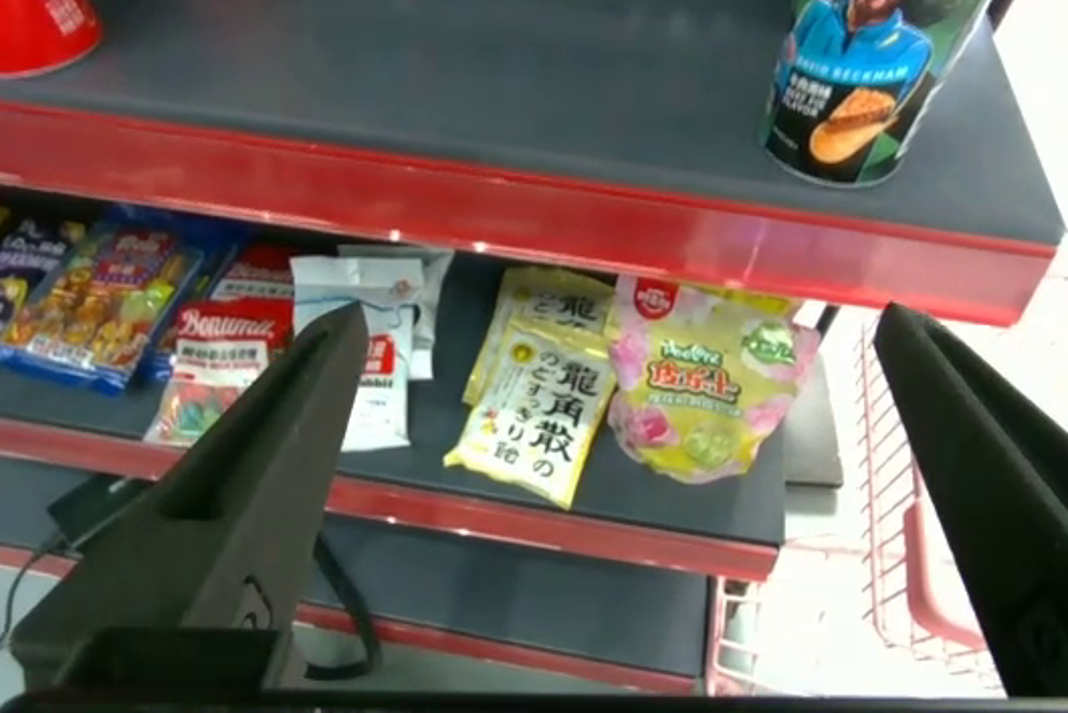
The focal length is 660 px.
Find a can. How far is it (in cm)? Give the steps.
Position in the image: (877, 39)
Edges: (782, 53), (935, 91)
Span in the image = sqrt((935 - 782)**2 + (91 - 53)**2) = 158 px
Physical span ~ 5.9 cm
Depth = focal length * physical span / span in the image = 660 * 5.9 / 158 = 24.6 cm
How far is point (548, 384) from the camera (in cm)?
68.1
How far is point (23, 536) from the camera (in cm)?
102.2
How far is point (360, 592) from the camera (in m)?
0.972
